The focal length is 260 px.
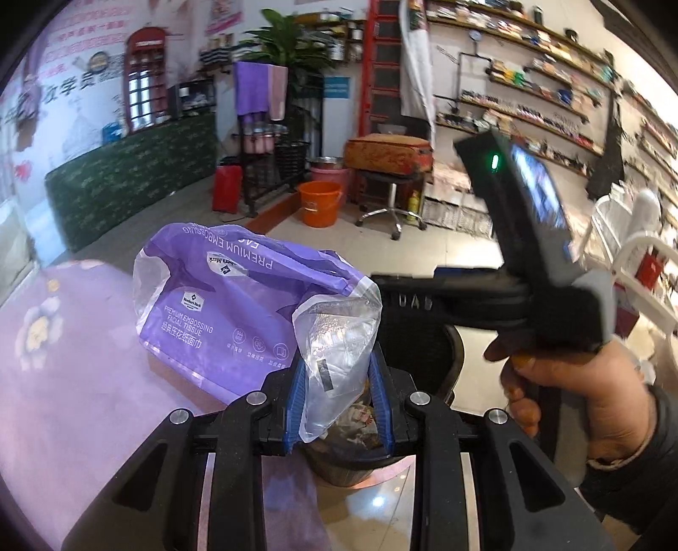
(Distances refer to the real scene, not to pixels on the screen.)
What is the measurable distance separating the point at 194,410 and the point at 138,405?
0.165ft

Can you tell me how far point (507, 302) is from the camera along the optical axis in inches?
3.40

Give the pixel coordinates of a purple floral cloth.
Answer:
[63,360]

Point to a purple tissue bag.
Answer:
[237, 305]

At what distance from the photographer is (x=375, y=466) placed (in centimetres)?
16.4

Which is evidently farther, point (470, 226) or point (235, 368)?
point (470, 226)

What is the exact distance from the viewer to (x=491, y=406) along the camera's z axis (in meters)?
0.751

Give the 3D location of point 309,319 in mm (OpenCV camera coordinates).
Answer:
(-14, 16, 120)

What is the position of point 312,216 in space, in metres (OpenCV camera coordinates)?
(-0.183, -0.461, 1.690)

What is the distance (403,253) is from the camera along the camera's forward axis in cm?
150.8

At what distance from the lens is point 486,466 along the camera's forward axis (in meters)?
0.050

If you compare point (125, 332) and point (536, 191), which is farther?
point (125, 332)

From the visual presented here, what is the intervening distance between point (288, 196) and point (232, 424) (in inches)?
75.84

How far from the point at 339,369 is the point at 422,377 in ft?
0.865

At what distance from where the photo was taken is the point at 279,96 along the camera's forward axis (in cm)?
131.0

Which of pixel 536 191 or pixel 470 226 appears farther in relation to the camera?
pixel 470 226

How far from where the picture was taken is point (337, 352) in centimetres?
11.0

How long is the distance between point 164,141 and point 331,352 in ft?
8.901

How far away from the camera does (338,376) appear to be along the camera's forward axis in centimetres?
10.7
